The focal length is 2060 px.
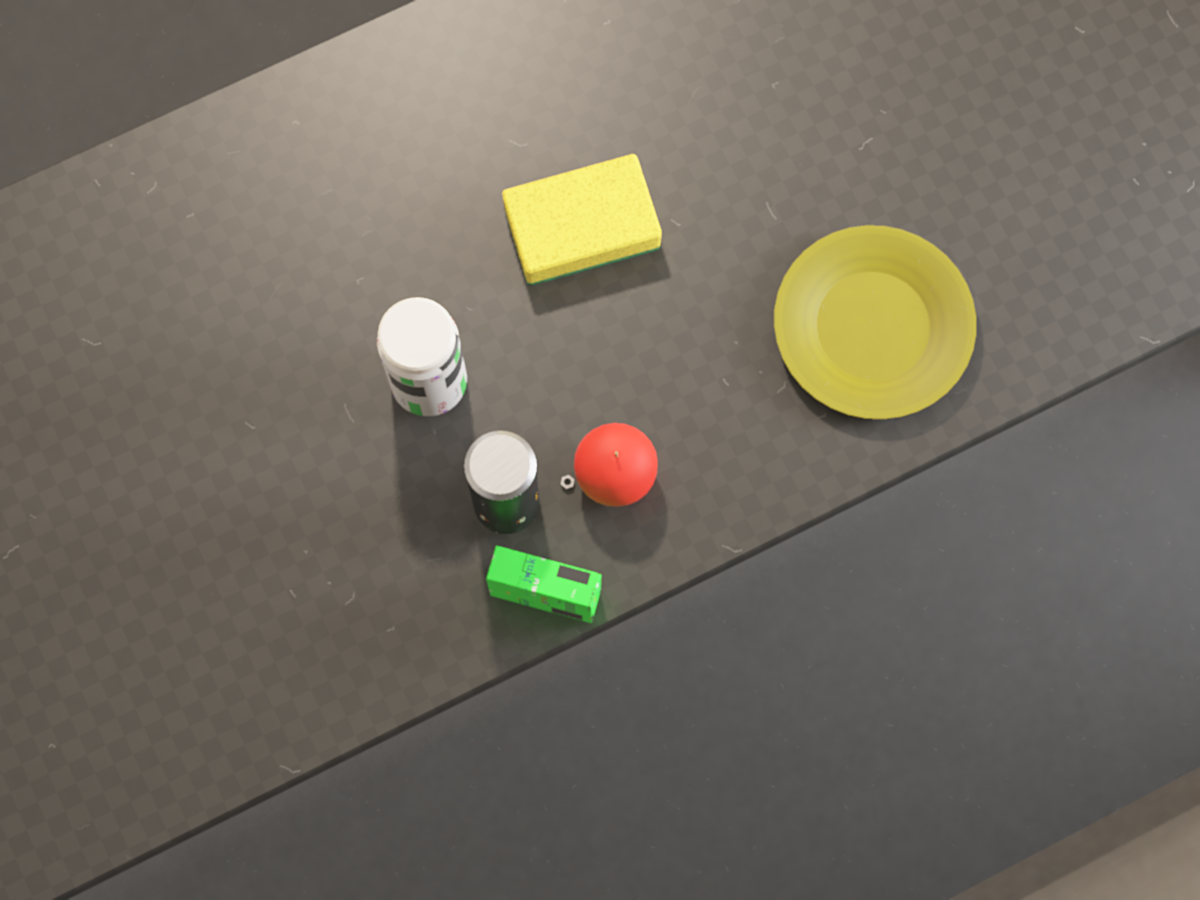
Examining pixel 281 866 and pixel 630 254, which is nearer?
pixel 630 254

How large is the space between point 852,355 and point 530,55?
376mm

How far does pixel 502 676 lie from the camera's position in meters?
1.627

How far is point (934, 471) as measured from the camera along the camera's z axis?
2.636 m

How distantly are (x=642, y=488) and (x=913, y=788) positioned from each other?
1059 millimetres

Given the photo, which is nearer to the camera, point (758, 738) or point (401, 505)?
point (401, 505)

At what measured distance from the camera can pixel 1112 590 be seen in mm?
2601

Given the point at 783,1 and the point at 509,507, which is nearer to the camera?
the point at 509,507

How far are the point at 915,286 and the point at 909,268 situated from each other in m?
0.016

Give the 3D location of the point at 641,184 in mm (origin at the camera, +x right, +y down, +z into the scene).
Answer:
(34, -217, 1688)

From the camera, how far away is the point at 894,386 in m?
1.676

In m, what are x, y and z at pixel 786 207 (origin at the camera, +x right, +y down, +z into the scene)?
(0.156, -0.203, 1.722)

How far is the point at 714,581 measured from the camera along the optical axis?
259.9 centimetres

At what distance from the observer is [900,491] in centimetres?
262.9

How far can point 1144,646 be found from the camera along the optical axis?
8.477ft

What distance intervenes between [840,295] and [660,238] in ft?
0.512

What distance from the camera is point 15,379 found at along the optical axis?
66.17 inches
